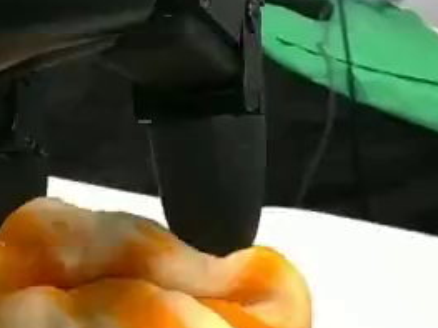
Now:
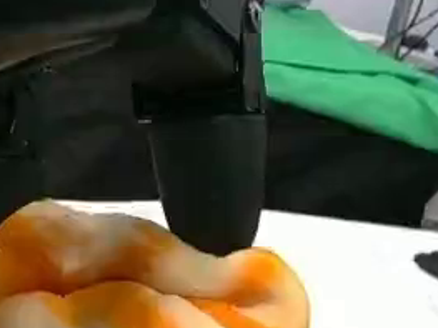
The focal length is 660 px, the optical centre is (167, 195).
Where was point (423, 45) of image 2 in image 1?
out of view
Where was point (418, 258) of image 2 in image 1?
out of view
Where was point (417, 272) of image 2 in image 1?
out of view
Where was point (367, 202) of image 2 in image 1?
out of view
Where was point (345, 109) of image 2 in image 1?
out of view
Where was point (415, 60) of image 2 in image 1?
out of view
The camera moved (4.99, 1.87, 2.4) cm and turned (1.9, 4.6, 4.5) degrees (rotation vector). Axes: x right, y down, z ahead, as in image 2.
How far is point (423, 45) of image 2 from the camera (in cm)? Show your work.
Same point in image 1: out of view, so can't triangulate
Depth by eye ≈ 153.3 cm
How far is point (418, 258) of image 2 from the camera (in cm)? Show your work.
Same point in image 1: out of view, so can't triangulate
Depth by eye ≈ 52.9 cm
